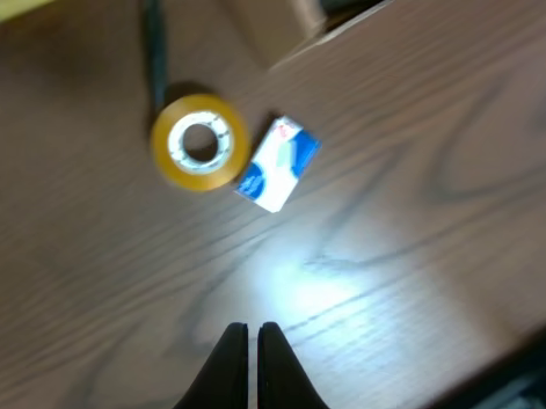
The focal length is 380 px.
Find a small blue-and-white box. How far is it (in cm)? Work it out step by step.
Pixel: (288, 150)
Edge pixels: (255, 200), (300, 128)
Apparent span = √((300 − 255)² + (200 − 128)²) = 85 px
Actual span ≈ 5.2 cm
Depth = focal length × actual span / apparent span = 380 × 5.2 / 85 = 23.2 cm
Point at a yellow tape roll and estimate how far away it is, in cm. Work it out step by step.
Pixel: (199, 109)
Edge pixels: (154, 160), (244, 125)
Apparent span = √((244 − 154)² + (160 − 125)²) = 97 px
Actual span ≈ 5.6 cm
Depth = focal length × actual span / apparent span = 380 × 5.6 / 97 = 21.9 cm
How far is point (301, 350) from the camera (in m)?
0.28
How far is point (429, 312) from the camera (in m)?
0.28
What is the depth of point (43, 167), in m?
0.23
